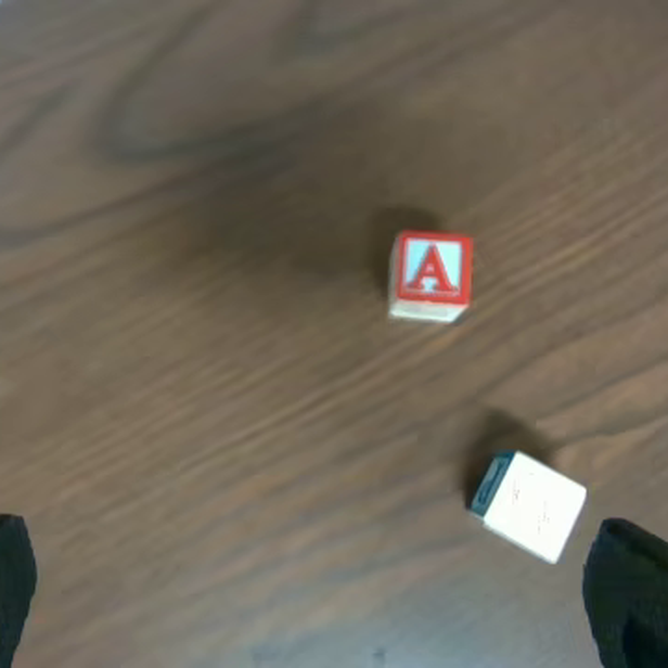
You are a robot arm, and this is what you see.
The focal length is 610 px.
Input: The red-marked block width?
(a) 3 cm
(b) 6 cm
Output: a
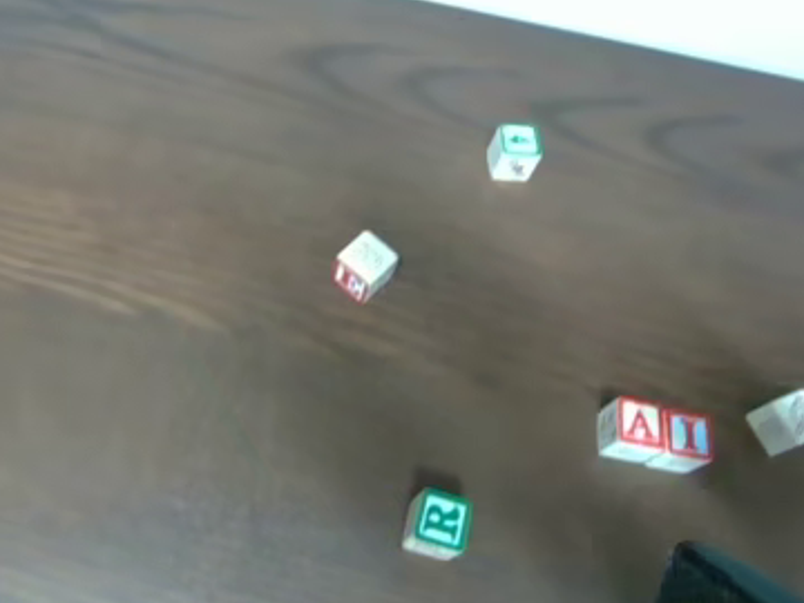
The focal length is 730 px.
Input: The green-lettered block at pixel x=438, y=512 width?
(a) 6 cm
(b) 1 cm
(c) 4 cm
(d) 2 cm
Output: c
